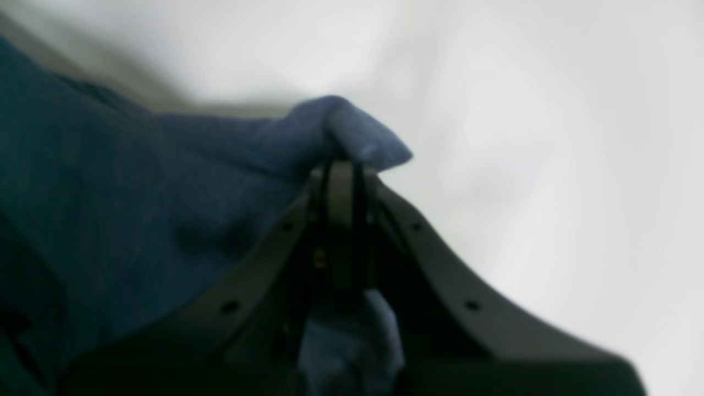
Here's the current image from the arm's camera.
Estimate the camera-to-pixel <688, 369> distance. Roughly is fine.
210 millimeters
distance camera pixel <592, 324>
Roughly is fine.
206 millimeters
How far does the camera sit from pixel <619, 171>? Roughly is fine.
221 millimeters
